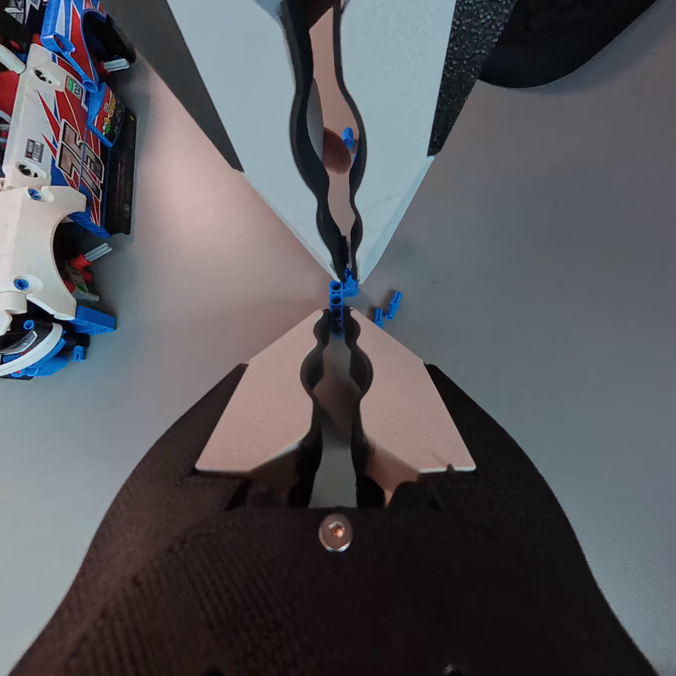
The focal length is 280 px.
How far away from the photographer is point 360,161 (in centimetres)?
8.9

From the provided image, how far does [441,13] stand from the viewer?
6.1cm

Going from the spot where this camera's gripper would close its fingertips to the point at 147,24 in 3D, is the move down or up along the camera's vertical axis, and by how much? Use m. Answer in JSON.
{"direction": "up", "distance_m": 0.058}

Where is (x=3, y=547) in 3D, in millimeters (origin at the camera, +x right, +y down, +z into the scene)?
(-171, 107, 145)

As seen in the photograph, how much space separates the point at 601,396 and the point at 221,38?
0.630 feet

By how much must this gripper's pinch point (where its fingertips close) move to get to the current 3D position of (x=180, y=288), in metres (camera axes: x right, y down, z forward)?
(-0.095, -0.015, 0.018)

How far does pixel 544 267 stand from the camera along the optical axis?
0.150 meters

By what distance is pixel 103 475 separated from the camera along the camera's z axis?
0.489 ft

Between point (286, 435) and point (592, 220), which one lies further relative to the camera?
point (592, 220)

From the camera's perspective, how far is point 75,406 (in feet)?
0.523

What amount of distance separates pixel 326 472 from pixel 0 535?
173 millimetres

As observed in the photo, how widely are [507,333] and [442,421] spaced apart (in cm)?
9.4

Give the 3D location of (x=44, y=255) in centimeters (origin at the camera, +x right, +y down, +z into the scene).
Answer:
(-14.0, -3.9, 13.5)

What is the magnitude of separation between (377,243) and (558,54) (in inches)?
7.00

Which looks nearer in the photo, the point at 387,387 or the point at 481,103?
the point at 387,387

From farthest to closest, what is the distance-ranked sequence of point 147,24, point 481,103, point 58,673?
point 481,103, point 147,24, point 58,673

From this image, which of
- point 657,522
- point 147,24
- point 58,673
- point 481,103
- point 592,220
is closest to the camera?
point 58,673

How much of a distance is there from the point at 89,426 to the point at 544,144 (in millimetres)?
305

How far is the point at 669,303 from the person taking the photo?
14.0cm

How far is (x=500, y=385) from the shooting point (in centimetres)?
14.0

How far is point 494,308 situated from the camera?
0.148 m

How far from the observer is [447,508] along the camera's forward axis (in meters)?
0.057

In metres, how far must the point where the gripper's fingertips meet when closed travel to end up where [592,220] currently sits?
0.146

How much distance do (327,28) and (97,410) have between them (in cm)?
29.3

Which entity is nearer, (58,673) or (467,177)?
(58,673)

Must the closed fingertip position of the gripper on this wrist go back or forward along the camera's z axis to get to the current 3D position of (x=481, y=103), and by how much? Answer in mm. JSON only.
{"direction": "forward", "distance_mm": 26}

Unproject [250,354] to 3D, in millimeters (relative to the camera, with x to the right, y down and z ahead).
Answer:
(-49, 9, 157)
